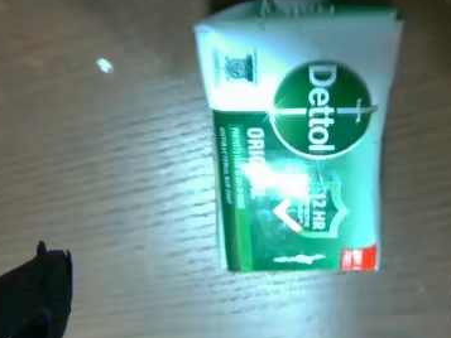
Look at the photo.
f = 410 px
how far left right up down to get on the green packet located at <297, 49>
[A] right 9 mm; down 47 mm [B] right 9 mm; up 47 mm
B
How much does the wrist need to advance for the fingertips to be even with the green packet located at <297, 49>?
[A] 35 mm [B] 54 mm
A
